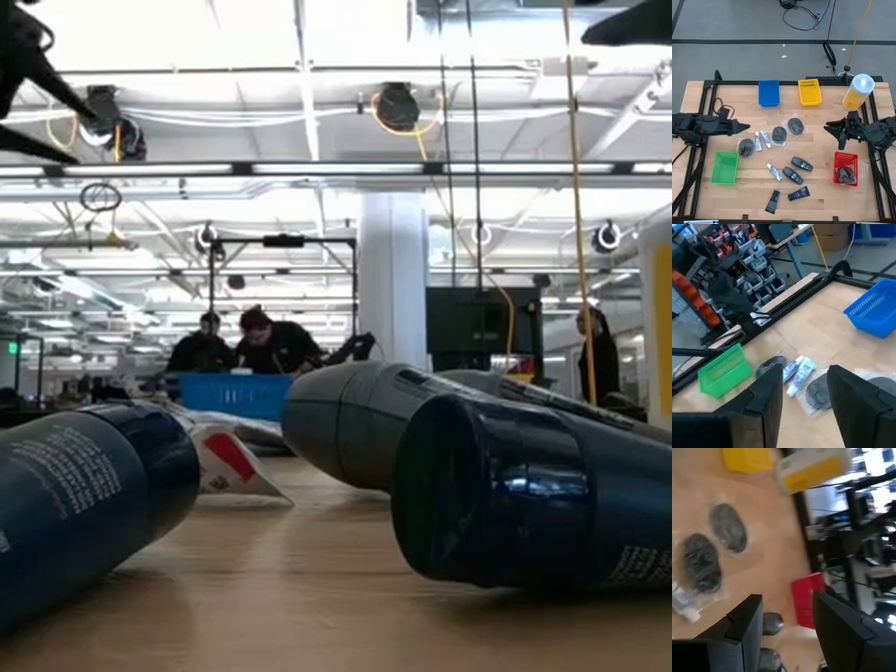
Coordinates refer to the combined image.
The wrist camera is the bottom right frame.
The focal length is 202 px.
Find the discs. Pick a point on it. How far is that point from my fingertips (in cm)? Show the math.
Where the fingertips would meet: pixel (786, 597), depth: about 11.0 cm
Discs: pixel (701, 562), depth: about 31.4 cm
Ahead = object depth - fingertip depth = 31.4 - 11.0 = 20.4 cm
Right of the fingertips: about -11.4 cm
Down from the fingertips: about -1.8 cm
Distance = sqrt(ahead^2 + right^2 + down^2) = sqrt(20.4^2 + (-11.4)^2 + (-1.8)^2) = 23.4 cm
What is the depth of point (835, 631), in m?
0.076
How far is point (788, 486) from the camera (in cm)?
61.0
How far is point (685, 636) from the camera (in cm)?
27.4
